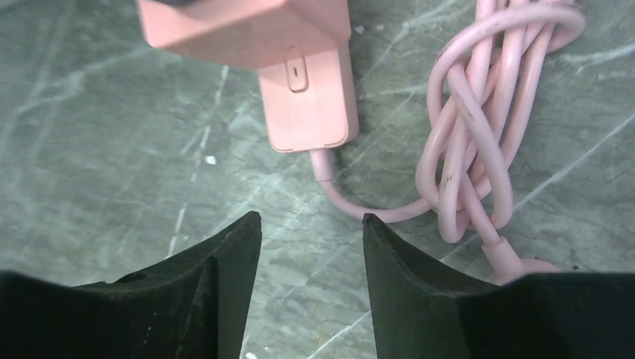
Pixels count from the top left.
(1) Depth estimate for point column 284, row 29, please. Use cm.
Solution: Point column 284, row 29 sits about 11.5 centimeters away.
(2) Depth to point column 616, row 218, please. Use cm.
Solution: 15.8 centimeters.
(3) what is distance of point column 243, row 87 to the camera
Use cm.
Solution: 19.8 centimeters, roughly.
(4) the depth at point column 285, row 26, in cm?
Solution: I'd say 11.2 centimeters.
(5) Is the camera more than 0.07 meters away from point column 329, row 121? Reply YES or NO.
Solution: YES
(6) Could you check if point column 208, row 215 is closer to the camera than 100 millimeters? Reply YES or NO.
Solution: NO
